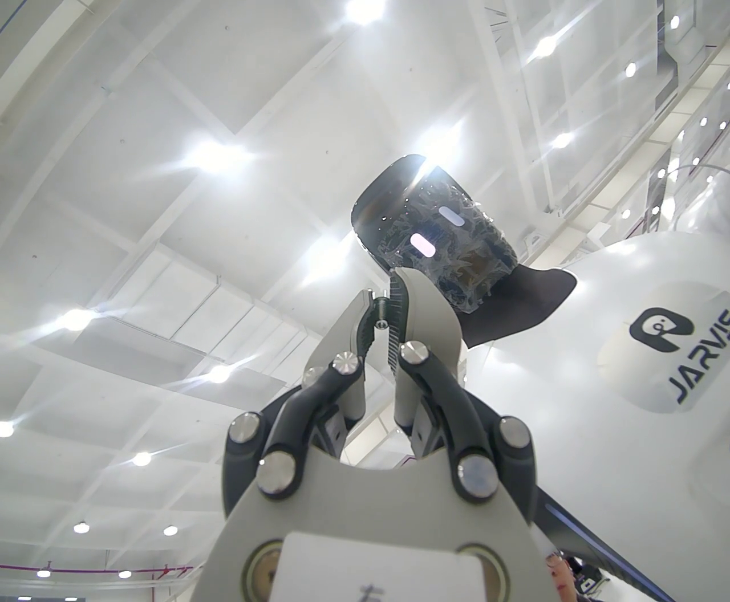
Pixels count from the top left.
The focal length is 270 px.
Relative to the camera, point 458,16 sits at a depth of 2.75 m.
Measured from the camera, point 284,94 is 2.80 m away.
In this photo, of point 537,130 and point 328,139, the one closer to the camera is point 328,139.
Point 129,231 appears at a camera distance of 3.33 m.
